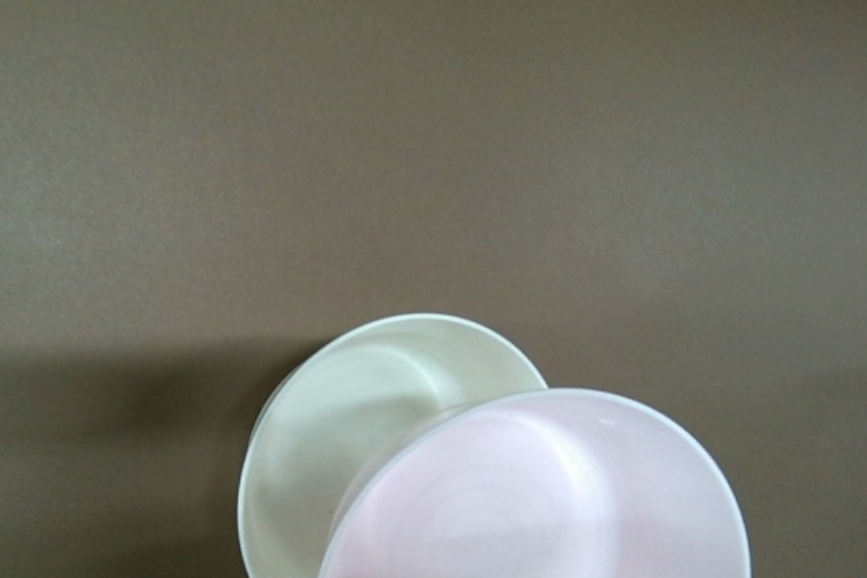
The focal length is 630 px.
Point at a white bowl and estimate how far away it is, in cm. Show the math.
Pixel: (328, 448)
Opposite edges: (238, 531), (482, 327)
Size in pixels = √((482 - 238)² + (531 - 327)²) = 318 px
Physical size ≈ 11.9 cm
Distance from the camera = focal length × physical size / size in pixels = 630 × 11.9 / 318 = 23.6 cm
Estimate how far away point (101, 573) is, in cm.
21.6
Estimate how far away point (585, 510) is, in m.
0.191
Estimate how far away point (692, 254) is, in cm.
29.7
